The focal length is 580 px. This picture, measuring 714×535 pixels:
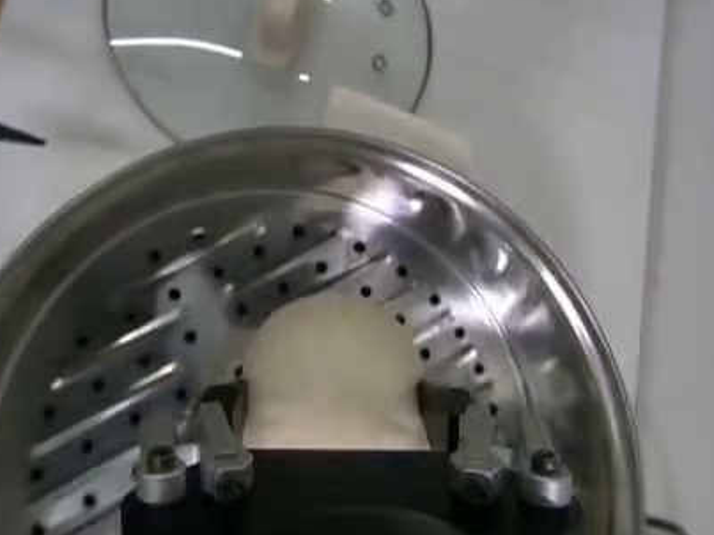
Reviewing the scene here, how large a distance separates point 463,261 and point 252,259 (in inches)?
4.20

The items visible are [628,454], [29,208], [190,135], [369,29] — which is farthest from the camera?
[369,29]

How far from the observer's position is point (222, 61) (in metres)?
0.467

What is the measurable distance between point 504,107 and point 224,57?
0.257 metres

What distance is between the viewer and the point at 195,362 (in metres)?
0.282

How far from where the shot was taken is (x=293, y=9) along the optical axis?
0.419m

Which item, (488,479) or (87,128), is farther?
(87,128)

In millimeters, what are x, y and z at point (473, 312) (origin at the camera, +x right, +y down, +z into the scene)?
(61, 24, 314)

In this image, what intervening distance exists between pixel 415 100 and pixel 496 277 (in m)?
0.266

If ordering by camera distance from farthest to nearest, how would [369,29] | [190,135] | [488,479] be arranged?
[369,29] > [190,135] > [488,479]

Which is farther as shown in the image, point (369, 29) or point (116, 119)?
point (369, 29)

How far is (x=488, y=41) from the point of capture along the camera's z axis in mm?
550

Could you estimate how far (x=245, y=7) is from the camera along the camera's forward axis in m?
0.480

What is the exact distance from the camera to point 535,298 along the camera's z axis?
0.926 ft

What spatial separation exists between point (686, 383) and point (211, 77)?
0.463 meters

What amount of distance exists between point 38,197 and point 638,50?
57.7 cm

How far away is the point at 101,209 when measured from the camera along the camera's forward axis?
0.221 meters

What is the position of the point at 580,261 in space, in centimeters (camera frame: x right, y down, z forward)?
(19.9, -0.6, 54.1)

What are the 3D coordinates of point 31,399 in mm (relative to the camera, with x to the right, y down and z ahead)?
(-146, 59, 248)

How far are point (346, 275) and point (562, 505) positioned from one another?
175 mm

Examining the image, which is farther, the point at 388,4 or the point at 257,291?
the point at 388,4

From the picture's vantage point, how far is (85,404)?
0.261 m

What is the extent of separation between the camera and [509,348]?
31.3cm
